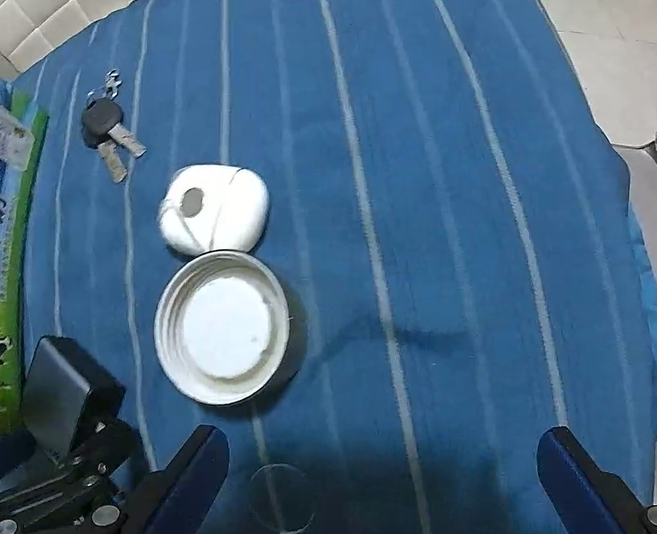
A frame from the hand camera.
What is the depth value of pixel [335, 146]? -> 7.6 inches
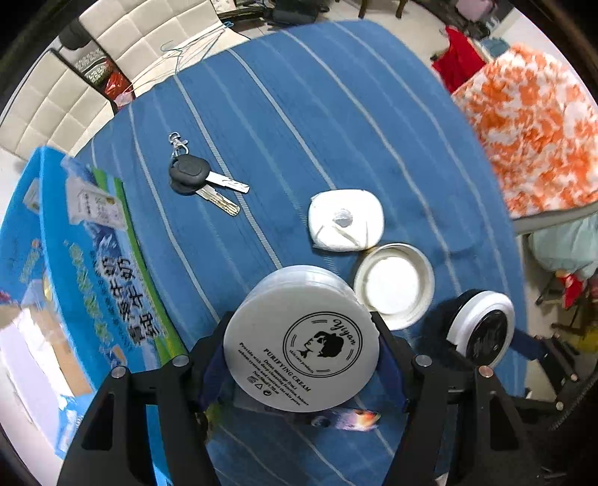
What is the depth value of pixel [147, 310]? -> 5.8 inches
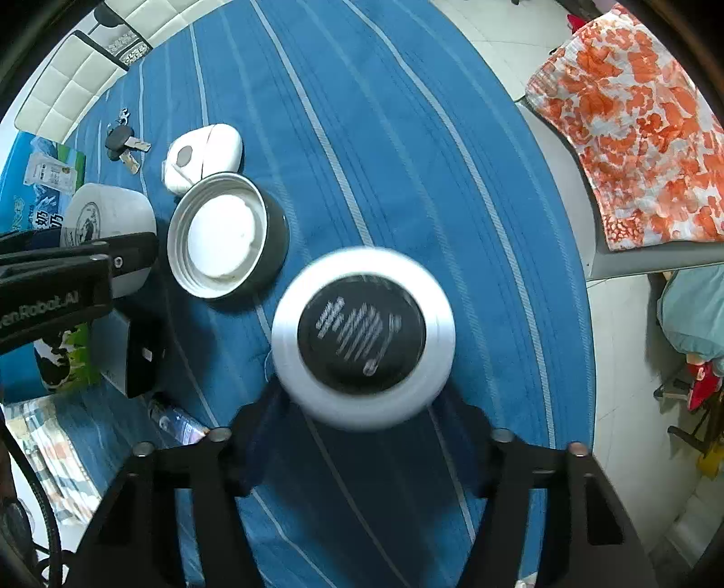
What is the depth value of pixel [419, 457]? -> 5.6 inches
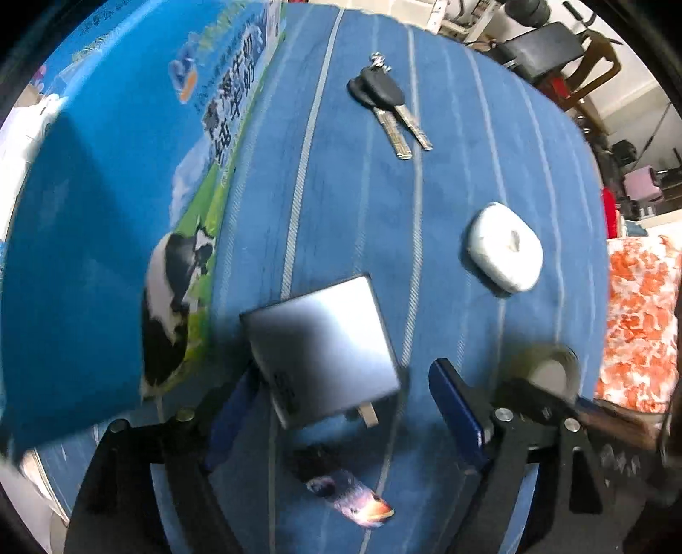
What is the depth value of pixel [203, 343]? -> 4.5 inches
